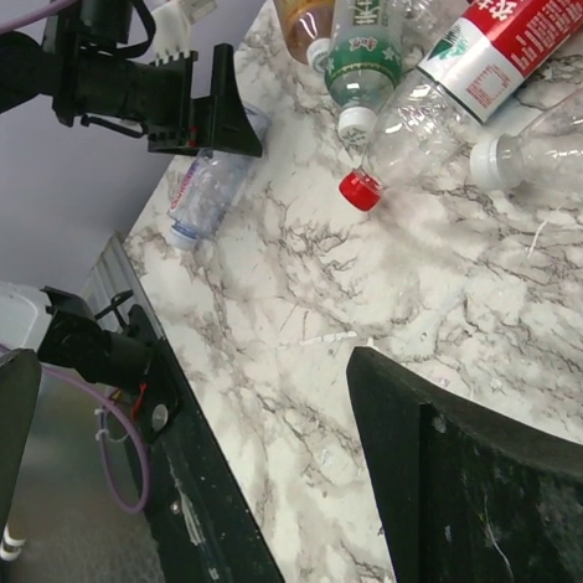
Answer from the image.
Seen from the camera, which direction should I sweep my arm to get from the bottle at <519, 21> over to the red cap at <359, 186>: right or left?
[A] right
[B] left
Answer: [B]
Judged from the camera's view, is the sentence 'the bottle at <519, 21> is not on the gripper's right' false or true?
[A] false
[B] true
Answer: [A]
